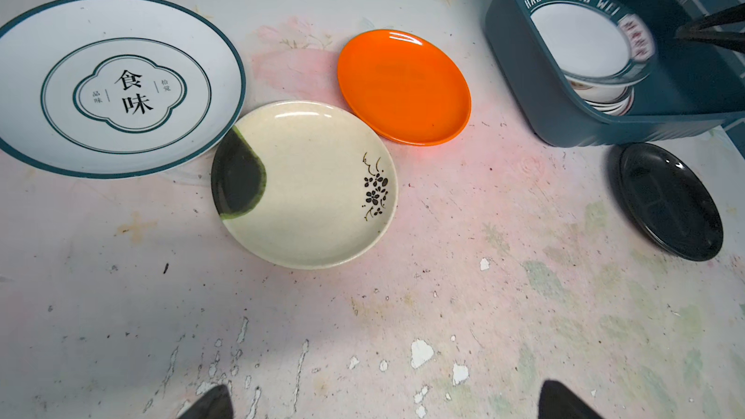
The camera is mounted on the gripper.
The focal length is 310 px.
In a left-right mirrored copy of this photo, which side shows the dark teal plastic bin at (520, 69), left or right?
Left
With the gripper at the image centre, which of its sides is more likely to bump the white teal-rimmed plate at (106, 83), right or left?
Left
